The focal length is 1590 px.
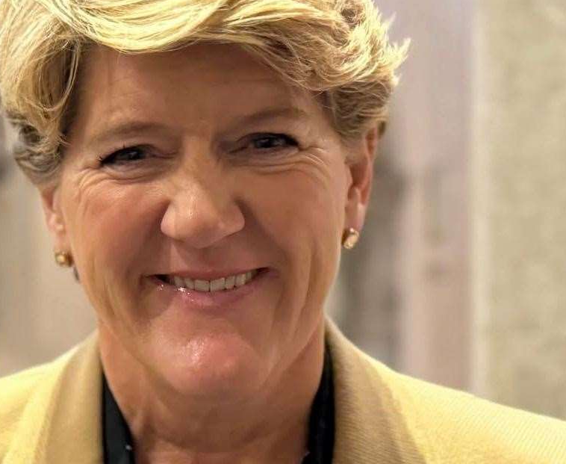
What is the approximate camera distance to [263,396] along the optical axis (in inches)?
58.6

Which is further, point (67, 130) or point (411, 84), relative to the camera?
point (411, 84)

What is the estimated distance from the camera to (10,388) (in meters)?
1.62

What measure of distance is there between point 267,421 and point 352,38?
38 centimetres

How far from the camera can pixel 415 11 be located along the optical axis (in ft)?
42.5

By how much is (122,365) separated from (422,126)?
444 inches

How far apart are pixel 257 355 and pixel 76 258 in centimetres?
20

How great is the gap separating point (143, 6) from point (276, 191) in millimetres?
194

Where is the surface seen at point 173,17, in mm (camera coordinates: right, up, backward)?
(-88, 173, -1288)

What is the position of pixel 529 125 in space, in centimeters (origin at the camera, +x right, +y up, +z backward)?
(52, 23, -345)

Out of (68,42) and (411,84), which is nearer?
(68,42)

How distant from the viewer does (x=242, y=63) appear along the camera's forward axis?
1.34m

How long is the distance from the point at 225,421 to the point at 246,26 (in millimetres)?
402

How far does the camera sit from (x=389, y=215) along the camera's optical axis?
41.4ft

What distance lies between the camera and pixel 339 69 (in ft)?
4.48

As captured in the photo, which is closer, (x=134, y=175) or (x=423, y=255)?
(x=134, y=175)

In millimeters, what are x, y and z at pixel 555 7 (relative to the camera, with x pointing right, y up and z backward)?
(573, 472, -3412)

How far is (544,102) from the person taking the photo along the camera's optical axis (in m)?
3.42

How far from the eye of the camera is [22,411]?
5.19 ft

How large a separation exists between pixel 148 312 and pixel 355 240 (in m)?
0.26

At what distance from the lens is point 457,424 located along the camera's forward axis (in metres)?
1.55
